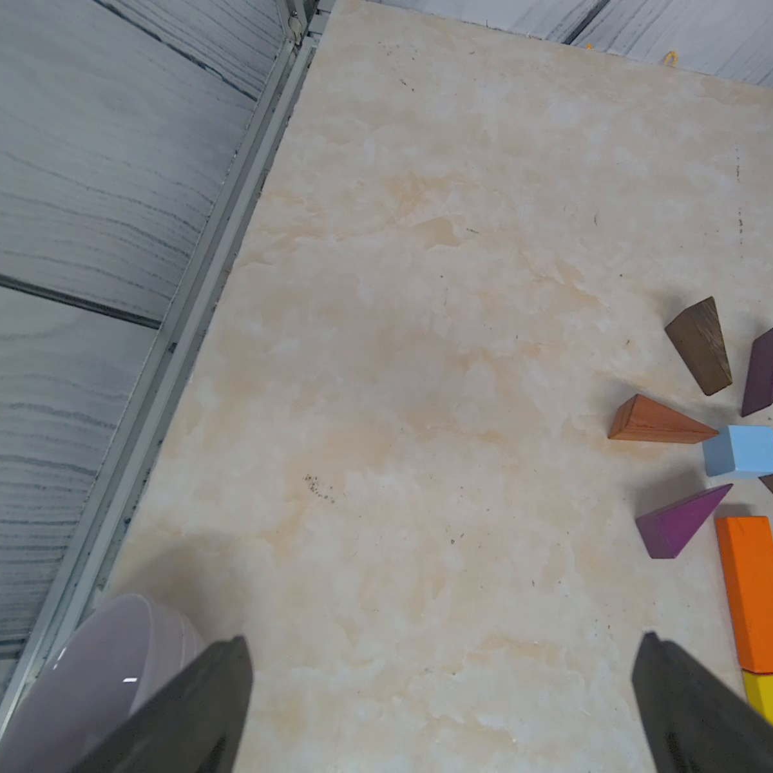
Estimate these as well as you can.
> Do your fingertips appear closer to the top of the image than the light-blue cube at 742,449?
No
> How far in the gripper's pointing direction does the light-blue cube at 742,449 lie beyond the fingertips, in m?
0.180 meters
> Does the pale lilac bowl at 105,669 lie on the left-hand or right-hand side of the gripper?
Left
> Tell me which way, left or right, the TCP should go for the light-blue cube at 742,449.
Right
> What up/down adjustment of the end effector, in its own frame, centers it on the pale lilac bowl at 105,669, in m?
Down 0.150 meters
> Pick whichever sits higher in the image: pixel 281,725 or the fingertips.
The fingertips
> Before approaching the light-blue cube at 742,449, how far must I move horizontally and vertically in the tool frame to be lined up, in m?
Right 0.204 meters; down 0.061 meters
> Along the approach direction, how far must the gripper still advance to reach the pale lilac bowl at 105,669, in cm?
9.8 centimeters
